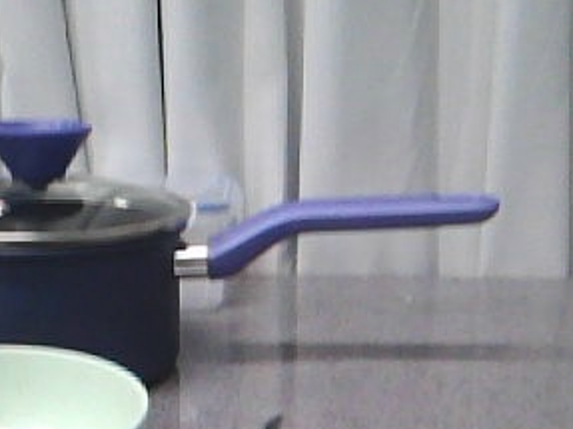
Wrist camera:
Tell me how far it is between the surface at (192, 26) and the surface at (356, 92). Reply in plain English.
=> Roughly 130 millimeters in a straight line.
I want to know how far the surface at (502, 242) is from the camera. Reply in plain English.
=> Roughly 753 millimeters from the viewpoint.
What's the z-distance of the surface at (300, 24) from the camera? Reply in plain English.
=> Estimated at 743 millimeters.
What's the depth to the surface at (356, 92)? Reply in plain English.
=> It's roughly 733 millimeters from the lens.
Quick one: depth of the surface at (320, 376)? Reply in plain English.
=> The depth is 538 millimeters.
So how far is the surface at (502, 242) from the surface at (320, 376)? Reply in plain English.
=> About 268 millimeters.
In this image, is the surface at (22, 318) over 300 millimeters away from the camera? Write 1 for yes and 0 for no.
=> 1
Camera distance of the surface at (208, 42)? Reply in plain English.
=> I'd say 735 millimeters.
